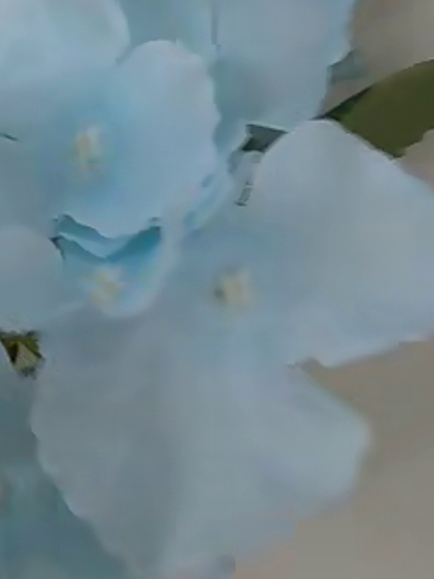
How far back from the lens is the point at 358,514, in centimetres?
around 20.3 centimetres
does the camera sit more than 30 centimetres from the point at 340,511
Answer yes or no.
no
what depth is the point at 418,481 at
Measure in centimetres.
around 19.9 centimetres
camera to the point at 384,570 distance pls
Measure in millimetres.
around 206 millimetres
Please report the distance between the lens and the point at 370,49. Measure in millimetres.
around 176 millimetres
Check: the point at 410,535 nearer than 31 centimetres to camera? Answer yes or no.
yes
